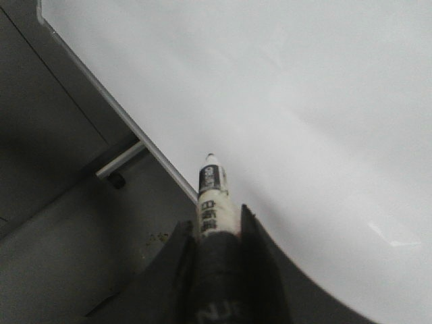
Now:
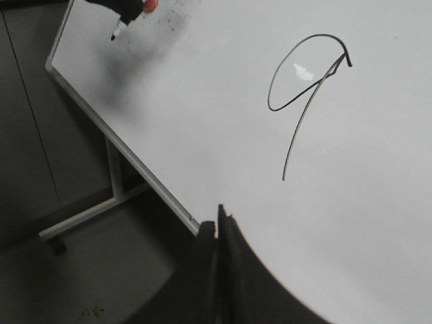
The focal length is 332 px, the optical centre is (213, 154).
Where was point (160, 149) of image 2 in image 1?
[161, 123]
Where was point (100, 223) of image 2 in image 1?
[151, 154]
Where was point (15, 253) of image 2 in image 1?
[83, 191]
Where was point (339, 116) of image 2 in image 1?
[366, 98]
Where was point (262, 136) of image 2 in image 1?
[266, 118]
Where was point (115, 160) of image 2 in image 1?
hidden
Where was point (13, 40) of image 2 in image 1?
out of view
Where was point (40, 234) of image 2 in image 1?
[98, 173]
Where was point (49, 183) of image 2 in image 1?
[91, 129]
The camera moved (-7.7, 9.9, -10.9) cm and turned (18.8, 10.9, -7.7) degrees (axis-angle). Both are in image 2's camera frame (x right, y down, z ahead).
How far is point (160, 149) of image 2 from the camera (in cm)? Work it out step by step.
Match in image 1: (161, 123)
Lens distortion: small
With the camera's turn undone = (161, 123) rotated by (-18.8, -10.9, 7.7) degrees = (89, 223)
Parallax in y = 223 - 149 = 74 px
Pixels from centre = 223 - 154 = 69 px
Depth = (focal length * move down - pixels from centre * move ahead) / parallax = (332 * 9.9 - 69 * (-10.9)) / 74 = (3286.8 - (-752.1)) / 74 = 4038.9 / 74 = 54.6 cm
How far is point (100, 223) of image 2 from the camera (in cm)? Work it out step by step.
Match in image 1: (151, 154)
Lens distortion: small
With the camera's turn undone = (151, 154) rotated by (-18.8, -10.9, 7.7) degrees = (69, 256)
Parallax in y = 256 - 223 = 33 px
Pixels from centre = 256 - 154 = 102 px
Depth = (focal length * move down - pixels from centre * move ahead) / parallax = (332 * 9.9 - 102 * (-10.9)) / 33 = (3286.8 - (-1111.8)) / 33 = 4398.6 / 33 = 133.3 cm
